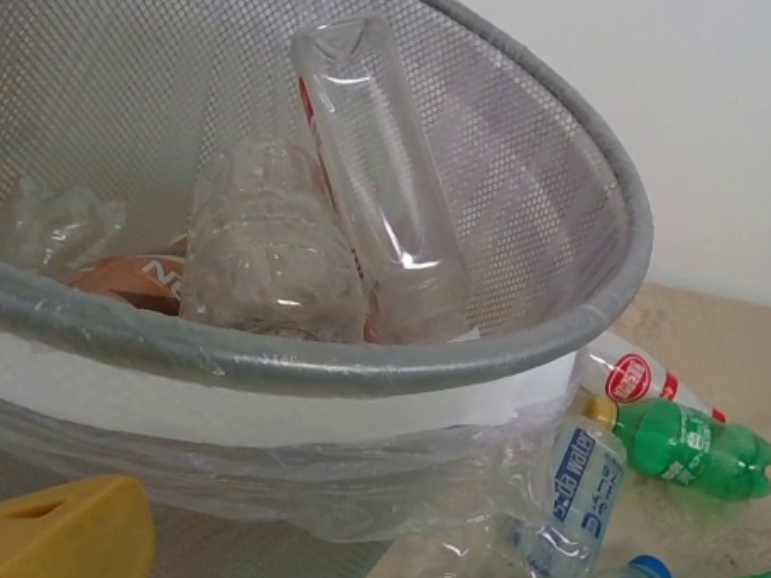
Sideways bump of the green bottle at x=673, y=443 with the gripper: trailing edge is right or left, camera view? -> Left
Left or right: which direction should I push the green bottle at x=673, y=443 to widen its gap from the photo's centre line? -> Right
